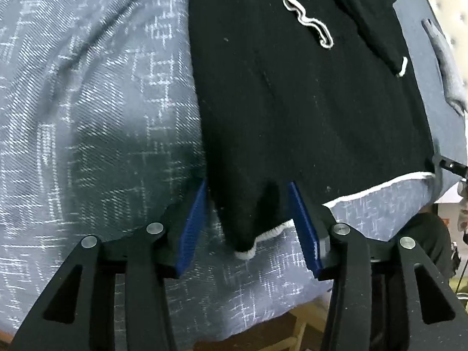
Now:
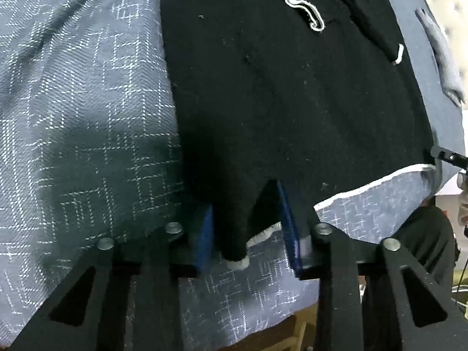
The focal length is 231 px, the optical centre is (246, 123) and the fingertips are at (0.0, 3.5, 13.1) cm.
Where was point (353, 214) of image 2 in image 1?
[353, 217]
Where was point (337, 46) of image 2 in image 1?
[344, 62]
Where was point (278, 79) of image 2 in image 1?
[291, 95]
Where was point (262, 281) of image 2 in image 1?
[271, 273]
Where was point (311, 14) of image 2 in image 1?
[321, 32]
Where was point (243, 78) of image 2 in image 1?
[261, 95]
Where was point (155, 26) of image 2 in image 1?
[185, 46]
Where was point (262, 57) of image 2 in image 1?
[277, 75]
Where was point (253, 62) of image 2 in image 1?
[270, 80]
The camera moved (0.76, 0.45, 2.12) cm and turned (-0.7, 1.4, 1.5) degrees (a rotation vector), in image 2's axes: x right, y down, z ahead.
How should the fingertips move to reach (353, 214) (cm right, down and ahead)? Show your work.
In image 1: (353, 217)
Lens distortion: too large to triangulate
Depth by eye ~ 17.9 cm
Right of the camera ~ 9.5 cm
Down from the camera ~ 8.2 cm
Offset = (right, down, depth) - fingertips = (9.5, 8.2, 17.9) - (0.0, 3.5, 13.1) = (9.5, 4.7, 4.8) cm
Is that point where the fingertips would close? no
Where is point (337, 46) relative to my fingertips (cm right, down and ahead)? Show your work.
In image 1: (344, 62)
Lens distortion: noticeable, but triangulation still works here
Without the rotation = (344, 62) rotated by (0.7, -1.4, -1.5) degrees = (336, 57)
Parallax in y = 57 - 46 = 11 px
Pixels from centre = 57 - 123 = -66 px
Depth = (focal length * move down - pixels from centre * move ahead) / parallax = (231 * 0.45 - (-66) * 2.12) / 11 = (103.95 - (-139.92)) / 11 = 243.87 / 11 = 22.2 cm
Right of the camera ~ 9.6 cm
Down from the camera ~ -8.1 cm
Offset = (right, down, depth) - fingertips = (9.6, -8.1, 22.2) - (0.0, 3.5, 13.1) = (9.6, -11.6, 9.1) cm
Is that point where the fingertips would close? no
